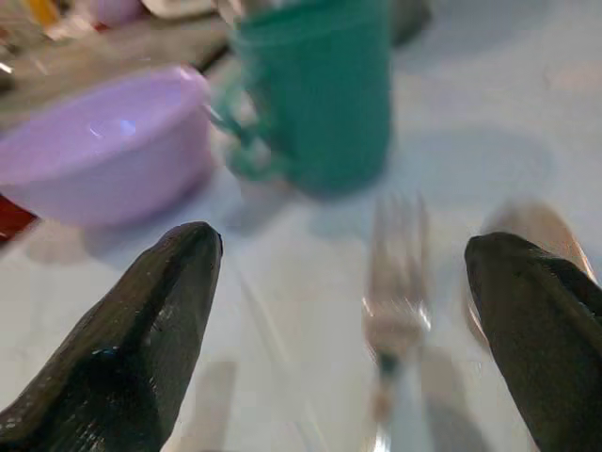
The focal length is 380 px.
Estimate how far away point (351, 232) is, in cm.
20.3
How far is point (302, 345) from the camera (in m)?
0.159
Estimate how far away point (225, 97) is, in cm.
17.2
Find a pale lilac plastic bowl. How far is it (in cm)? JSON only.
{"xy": [114, 153], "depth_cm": 19.1}
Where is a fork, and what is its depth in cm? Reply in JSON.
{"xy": [396, 315], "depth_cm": 15.8}
